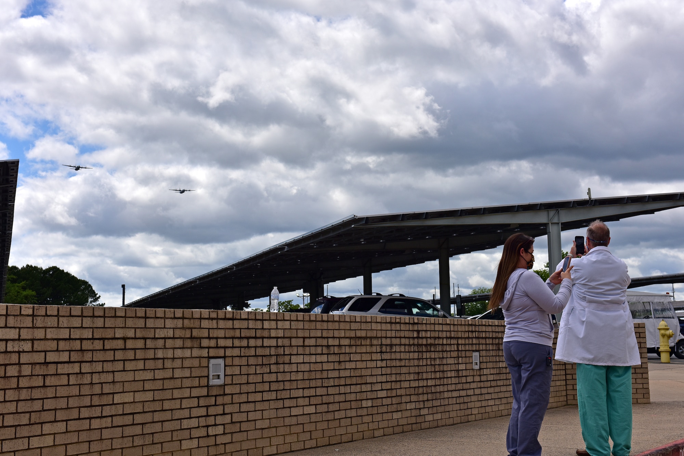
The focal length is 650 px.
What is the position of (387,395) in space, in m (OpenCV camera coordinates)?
(0.54, 1.98, 7.64)

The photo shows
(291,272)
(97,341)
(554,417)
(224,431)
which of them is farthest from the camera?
(291,272)

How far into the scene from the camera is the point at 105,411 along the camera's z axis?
505cm

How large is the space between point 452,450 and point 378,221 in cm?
2073

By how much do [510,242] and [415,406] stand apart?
337 cm

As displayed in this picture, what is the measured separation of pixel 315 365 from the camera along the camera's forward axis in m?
6.86

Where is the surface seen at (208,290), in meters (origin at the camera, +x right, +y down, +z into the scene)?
(-11.77, 5.47, 56.75)

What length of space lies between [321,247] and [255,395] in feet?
93.7

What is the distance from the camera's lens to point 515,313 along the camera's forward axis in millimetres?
5184

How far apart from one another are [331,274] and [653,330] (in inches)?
1207

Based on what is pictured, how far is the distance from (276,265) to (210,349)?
3657cm

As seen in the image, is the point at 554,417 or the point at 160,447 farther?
the point at 554,417

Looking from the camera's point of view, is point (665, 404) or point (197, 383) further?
point (665, 404)

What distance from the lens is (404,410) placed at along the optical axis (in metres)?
7.80

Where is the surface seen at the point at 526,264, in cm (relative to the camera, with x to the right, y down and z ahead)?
(153, 30, 535)

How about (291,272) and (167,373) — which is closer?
(167,373)

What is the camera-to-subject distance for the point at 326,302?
17719 millimetres

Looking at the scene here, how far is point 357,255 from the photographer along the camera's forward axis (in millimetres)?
41344

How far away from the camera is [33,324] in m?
4.66

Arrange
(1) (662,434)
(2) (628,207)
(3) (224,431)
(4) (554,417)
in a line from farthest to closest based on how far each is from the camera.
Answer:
(2) (628,207) → (4) (554,417) → (1) (662,434) → (3) (224,431)

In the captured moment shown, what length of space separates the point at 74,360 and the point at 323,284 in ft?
147

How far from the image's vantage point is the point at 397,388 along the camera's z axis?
7.77m

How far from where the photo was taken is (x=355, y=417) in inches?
284
